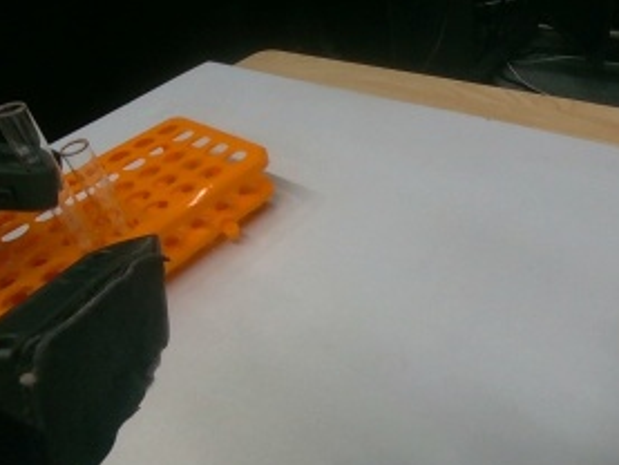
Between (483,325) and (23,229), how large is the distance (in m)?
0.305

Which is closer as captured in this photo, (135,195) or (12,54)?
(135,195)

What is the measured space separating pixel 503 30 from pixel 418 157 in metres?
1.683

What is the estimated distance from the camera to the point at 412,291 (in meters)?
0.285

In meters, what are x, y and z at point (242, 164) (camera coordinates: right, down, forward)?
(-0.046, -0.048, 0.342)

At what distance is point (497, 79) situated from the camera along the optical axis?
5.795 ft

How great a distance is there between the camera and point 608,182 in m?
0.319

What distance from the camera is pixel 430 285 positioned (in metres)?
0.286

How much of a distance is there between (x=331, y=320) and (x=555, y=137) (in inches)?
9.45

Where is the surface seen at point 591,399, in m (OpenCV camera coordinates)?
(0.129, 0.077, 0.213)

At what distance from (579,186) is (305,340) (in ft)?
0.708

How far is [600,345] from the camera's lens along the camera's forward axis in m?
0.232

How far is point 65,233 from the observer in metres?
0.315

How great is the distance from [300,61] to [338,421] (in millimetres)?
520

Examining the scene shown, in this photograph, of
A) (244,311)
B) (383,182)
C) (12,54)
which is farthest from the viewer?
(12,54)

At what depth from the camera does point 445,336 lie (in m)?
0.256

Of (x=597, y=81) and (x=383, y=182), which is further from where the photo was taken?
(x=597, y=81)

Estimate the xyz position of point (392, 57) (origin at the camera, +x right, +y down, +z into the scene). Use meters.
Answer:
(0.276, -0.583, 1.589)

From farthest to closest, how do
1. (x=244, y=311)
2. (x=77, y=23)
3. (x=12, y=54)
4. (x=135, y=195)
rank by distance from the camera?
1. (x=77, y=23)
2. (x=12, y=54)
3. (x=135, y=195)
4. (x=244, y=311)

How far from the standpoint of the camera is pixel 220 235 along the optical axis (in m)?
0.362

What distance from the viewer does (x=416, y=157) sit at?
387 mm

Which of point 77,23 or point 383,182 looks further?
point 77,23

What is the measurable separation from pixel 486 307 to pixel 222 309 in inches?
6.21
